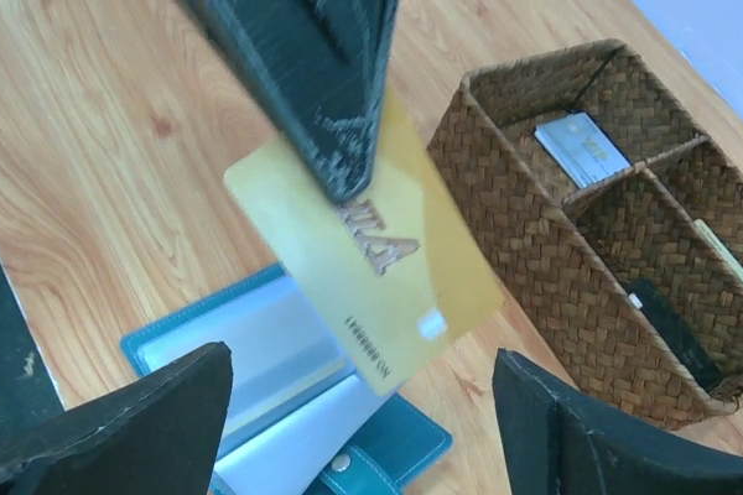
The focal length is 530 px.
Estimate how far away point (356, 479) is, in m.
0.227
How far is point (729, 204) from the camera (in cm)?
41.3
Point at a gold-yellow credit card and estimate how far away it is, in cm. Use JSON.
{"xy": [380, 256], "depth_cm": 16.1}
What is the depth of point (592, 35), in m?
0.576
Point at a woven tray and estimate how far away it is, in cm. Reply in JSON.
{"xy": [570, 240], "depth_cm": 31.6}
